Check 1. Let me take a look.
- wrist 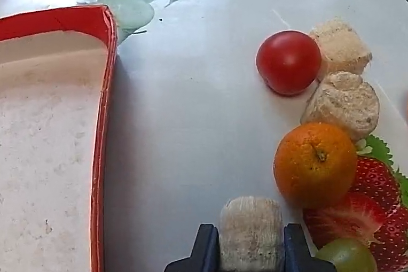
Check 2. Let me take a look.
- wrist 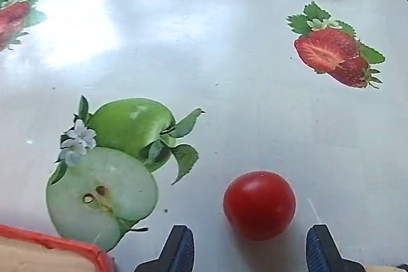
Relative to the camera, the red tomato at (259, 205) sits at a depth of 14.0 centimetres.
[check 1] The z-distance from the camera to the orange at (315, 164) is 12.2 centimetres.
